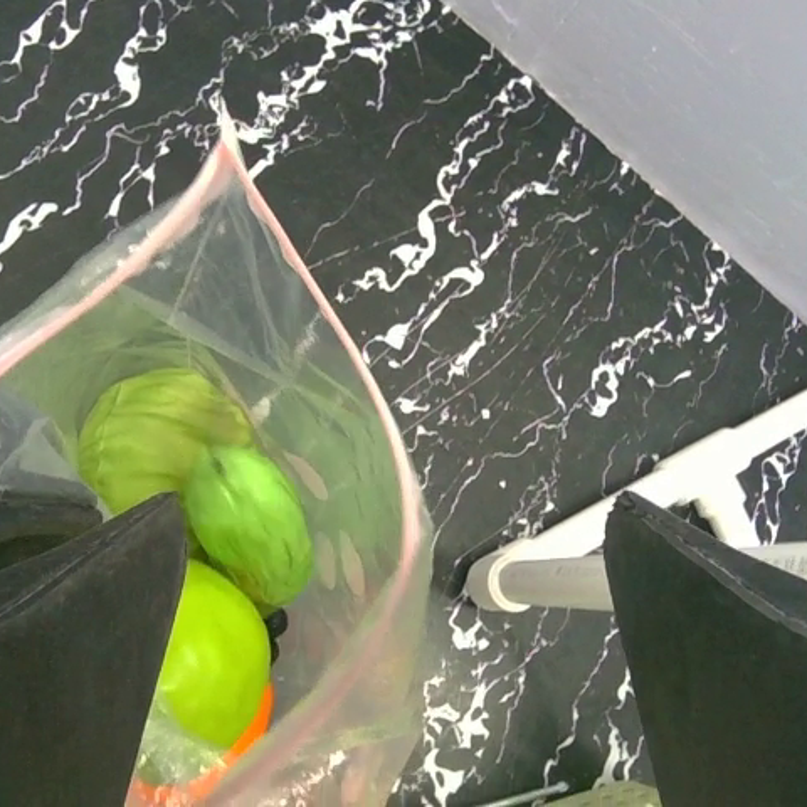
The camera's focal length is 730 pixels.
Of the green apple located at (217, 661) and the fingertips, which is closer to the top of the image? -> the fingertips
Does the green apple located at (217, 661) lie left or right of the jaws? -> left
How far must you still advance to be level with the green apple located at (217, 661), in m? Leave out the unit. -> 0.011
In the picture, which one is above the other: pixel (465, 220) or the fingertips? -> pixel (465, 220)
